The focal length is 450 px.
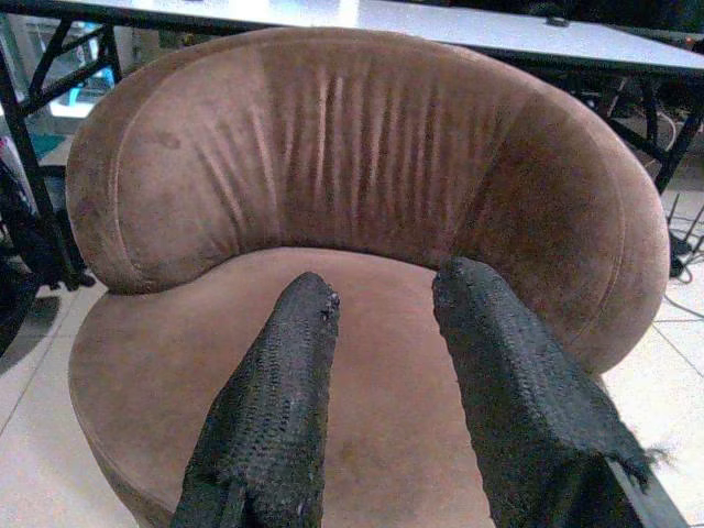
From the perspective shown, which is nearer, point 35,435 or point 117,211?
point 117,211

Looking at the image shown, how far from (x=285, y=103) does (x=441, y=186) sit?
0.302 m

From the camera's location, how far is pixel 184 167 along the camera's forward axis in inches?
26.60

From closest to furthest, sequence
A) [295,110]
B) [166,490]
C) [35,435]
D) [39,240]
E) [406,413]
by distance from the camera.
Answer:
[166,490], [406,413], [295,110], [35,435], [39,240]

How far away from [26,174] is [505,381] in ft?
4.203

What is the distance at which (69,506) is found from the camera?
0.789m

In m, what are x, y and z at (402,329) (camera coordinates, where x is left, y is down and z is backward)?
(-0.069, 0.097, -0.667)

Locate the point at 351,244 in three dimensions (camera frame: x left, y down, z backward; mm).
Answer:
(8, -35, -849)

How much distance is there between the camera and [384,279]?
77.9 cm

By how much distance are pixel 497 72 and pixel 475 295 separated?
2.597 feet

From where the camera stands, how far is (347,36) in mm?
792

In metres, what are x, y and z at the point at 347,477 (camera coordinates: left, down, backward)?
(0.009, 0.232, -0.486)

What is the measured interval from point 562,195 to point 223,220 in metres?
0.533

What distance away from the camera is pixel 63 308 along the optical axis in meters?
1.165

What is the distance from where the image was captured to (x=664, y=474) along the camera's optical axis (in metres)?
0.966

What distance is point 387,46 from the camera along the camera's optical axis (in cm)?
78.8

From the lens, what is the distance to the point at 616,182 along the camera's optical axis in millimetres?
629

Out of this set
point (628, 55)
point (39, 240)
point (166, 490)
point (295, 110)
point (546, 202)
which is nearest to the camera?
point (166, 490)

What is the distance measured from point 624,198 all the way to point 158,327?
26.42 inches

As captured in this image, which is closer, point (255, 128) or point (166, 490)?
point (166, 490)

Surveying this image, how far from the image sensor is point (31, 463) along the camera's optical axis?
0.843 metres

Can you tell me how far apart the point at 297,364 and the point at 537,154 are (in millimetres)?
719

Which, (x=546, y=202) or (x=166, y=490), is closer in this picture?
(x=166, y=490)
